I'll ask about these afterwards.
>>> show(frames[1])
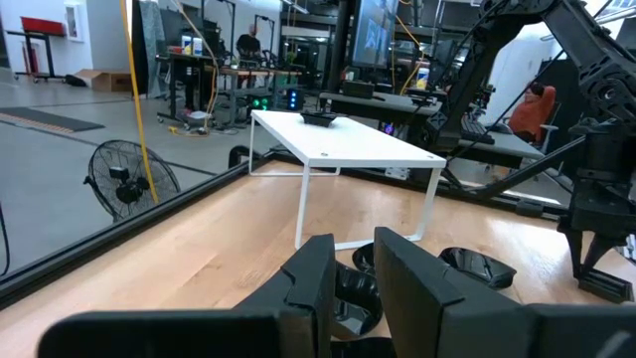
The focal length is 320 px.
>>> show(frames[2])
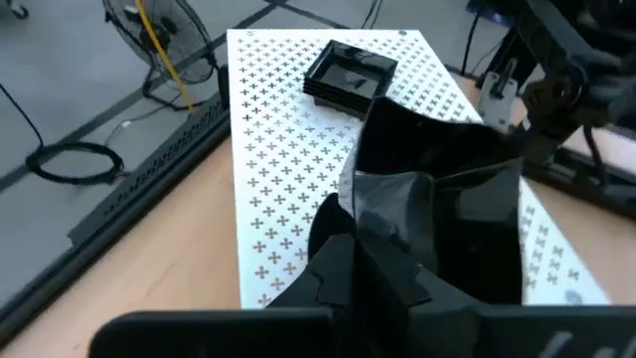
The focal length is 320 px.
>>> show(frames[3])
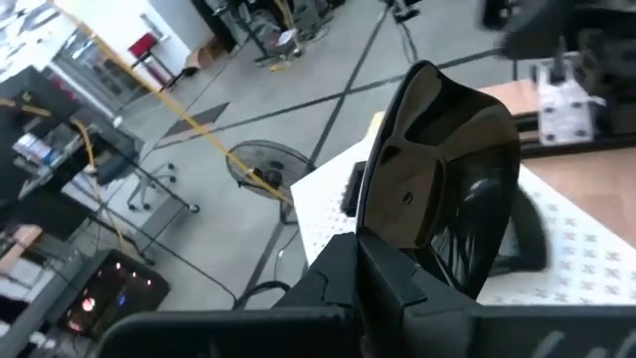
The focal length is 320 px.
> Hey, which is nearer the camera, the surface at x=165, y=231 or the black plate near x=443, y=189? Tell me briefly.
Looks like the black plate near x=443, y=189.
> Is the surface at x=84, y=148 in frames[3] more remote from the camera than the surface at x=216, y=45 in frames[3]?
No
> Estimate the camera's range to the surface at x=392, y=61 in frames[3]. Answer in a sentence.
I'd say 262.2cm.
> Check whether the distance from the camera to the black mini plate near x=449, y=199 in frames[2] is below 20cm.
Yes
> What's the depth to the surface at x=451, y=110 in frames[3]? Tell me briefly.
12.9cm.
